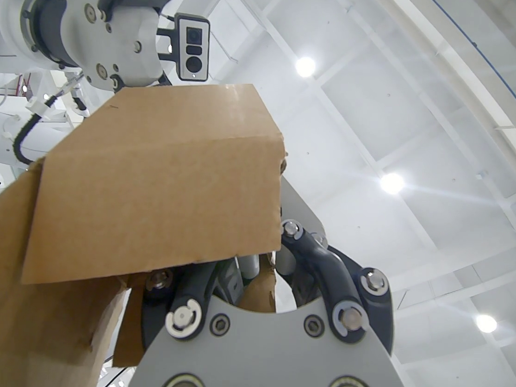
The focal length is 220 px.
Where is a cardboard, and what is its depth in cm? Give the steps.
Position in the image: (165, 164)
Edges: (39, 190), (280, 165)
Apparent size = √((280 − 39)² + (190 − 165)²) = 242 px
Actual size ≈ 7.4 cm
Depth = focal length × actual size ÷ apparent size = 220 × 7.4 ÷ 242 = 6.7 cm
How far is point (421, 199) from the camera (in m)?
4.198
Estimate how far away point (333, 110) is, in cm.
477.8
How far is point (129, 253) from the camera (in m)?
0.062
